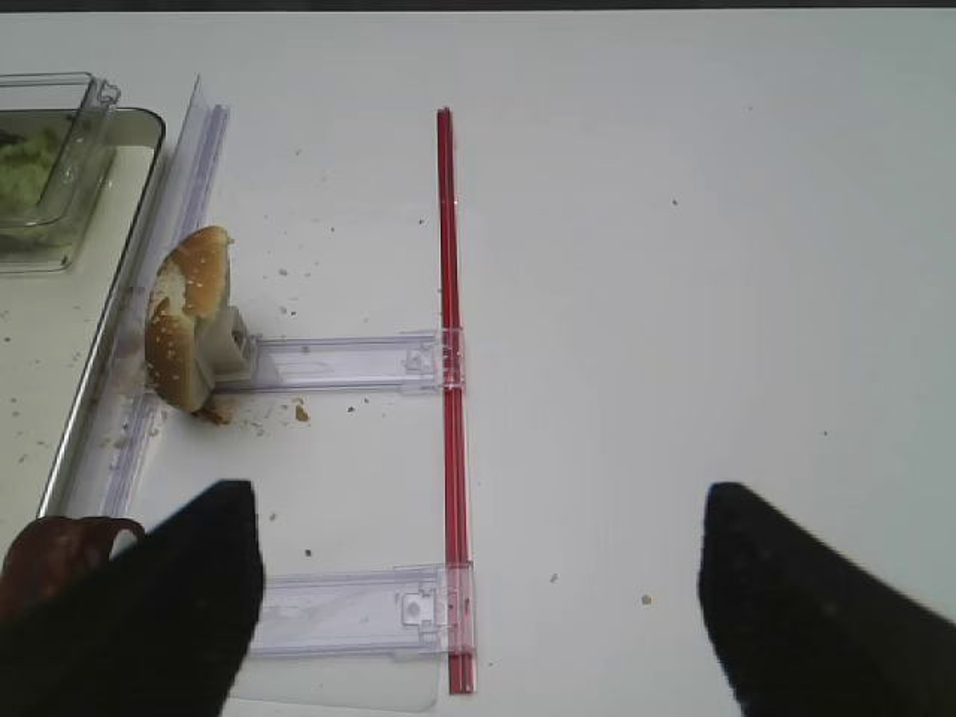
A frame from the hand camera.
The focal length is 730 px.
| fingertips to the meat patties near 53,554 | left 159 millimeters, then down 103 millimeters, then forward 127 millimeters |
